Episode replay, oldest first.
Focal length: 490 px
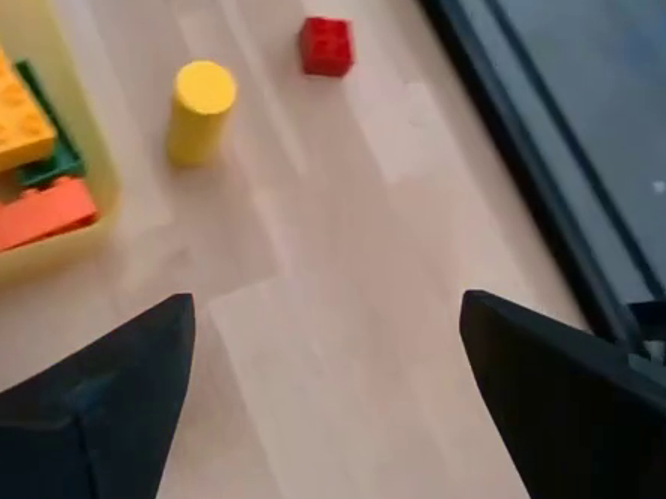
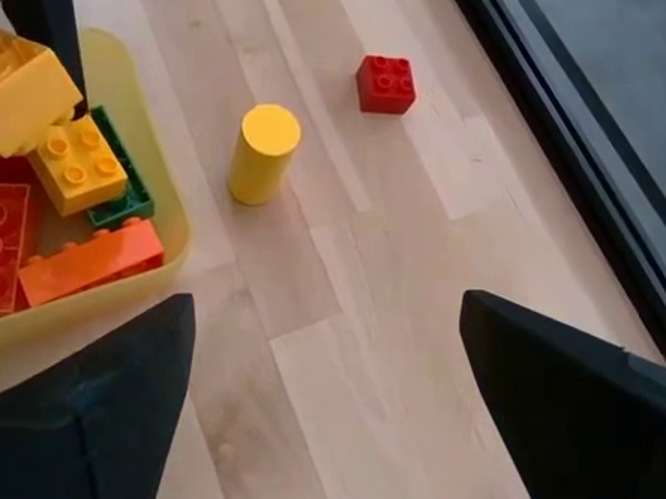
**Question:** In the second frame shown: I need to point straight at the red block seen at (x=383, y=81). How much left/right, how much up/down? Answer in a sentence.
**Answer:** For a straight-on approach to the red block seen at (x=383, y=81), shift the end effector 5.8 centimeters to the right and 4.2 centimeters up.

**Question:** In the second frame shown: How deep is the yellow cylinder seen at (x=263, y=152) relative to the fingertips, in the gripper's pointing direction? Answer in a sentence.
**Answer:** The axial distance from the jaws to the yellow cylinder seen at (x=263, y=152) is 13.8 centimeters.

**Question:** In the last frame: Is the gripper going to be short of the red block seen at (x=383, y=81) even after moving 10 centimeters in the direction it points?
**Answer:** yep

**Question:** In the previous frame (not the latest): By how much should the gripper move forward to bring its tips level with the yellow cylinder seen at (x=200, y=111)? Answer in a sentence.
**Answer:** The approach depth from the fingertips to the yellow cylinder seen at (x=200, y=111) is about 14.0 centimeters.

